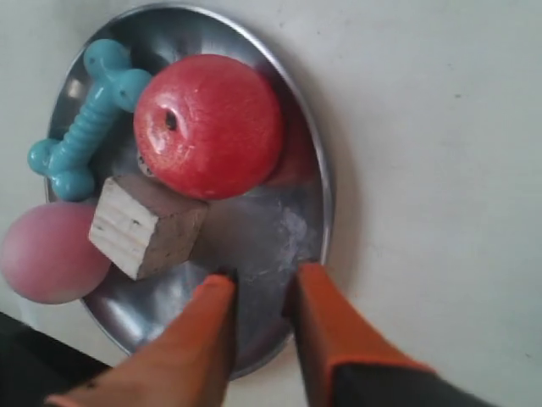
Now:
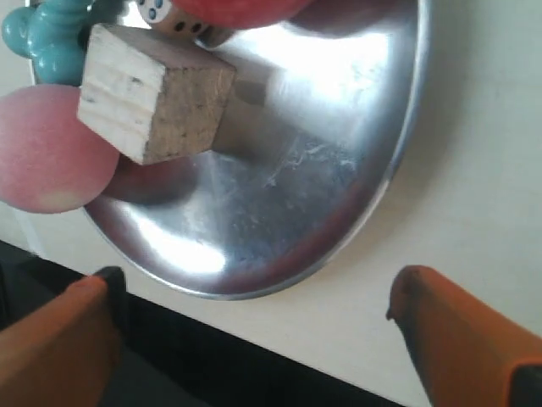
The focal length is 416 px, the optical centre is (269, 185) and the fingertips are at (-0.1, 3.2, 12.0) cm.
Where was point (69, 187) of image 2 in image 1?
[73, 285]
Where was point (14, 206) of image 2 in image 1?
[28, 298]
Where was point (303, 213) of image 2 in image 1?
[255, 317]
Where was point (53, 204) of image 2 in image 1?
[59, 298]
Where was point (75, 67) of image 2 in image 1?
[84, 187]
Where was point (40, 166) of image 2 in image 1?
[54, 270]
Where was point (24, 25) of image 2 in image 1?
[46, 155]
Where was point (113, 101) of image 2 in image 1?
[117, 232]
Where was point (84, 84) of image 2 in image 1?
[95, 216]
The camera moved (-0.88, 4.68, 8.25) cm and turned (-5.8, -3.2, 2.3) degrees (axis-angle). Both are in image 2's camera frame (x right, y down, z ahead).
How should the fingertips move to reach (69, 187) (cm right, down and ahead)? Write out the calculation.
In image 1: (73, 285)
Lens distortion: small
With the camera's turn undone = (73, 285) rotated by (5.8, 3.2, -2.3) degrees = (107, 246)
Parallax in y = 246 - 187 = 59 px
Pixels from centre = 246 - 185 = 61 px
Depth = (focal length * move down - pixels from centre * move ahead) / parallax = (416 * 4.68 - 61 * 8.25) / 59 = (1946.88 - 503.25) / 59 = 1443.63 / 59 = 24.5 cm
Right of the camera = (x - centre x) * depth / focal length = (69 - 269) * 24.5 / 416 = -11.8 cm
Down from the camera = (y - centre y) * depth / focal length = (187 - 185) * 24.5 / 416 = 0.1 cm
From the fingertips = (right, down, depth) - fingertips = (-11.8, 0.1, 24.5) - (-0.1, 3.2, 12.0) = (-11.7, -3.1, 12.5) cm
Between the fingers? no
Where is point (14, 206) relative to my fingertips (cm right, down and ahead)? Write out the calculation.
In image 1: (28, 298)
Lens distortion: small
With the camera's turn undone = (28, 298) rotated by (5.8, 3.2, -2.3) degrees = (67, 260)
Parallax in y = 260 - 206 = 54 px
Pixels from centre = 260 - 185 = 75 px
Depth = (focal length * move down - pixels from centre * move ahead) / parallax = (416 * 4.68 - 75 * 8.25) / 54 = (1946.88 - 618.75) / 54 = 1328.13 / 54 = 24.6 cm
Right of the camera ~ -14.9 cm
Down from the camera ~ 1.2 cm
From the fingertips = (right, down, depth) - fingertips = (-14.9, 1.2, 24.6) - (-0.1, 3.2, 12.0) = (-14.8, -2.0, 12.6) cm
Between the fingers? no
